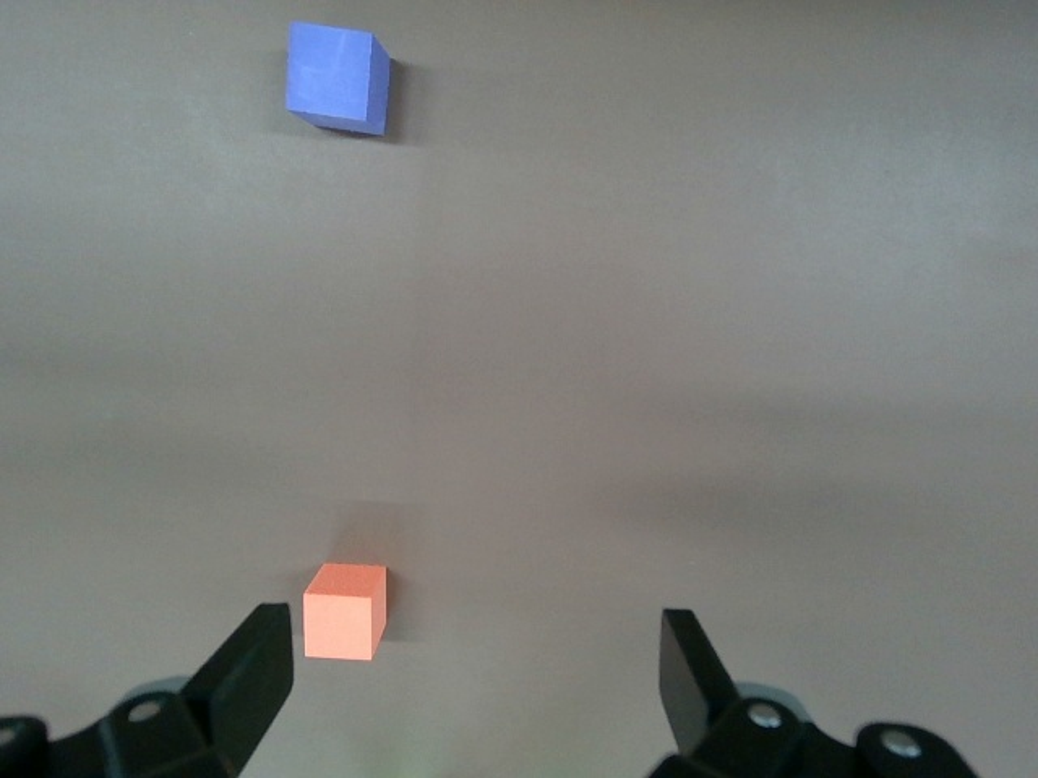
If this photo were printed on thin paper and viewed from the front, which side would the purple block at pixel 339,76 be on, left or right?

left

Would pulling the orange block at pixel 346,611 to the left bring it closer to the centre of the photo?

no

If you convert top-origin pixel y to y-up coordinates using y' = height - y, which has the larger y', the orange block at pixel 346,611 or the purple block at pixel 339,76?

the purple block

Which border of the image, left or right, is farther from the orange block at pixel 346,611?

right

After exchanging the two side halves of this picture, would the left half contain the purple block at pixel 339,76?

no

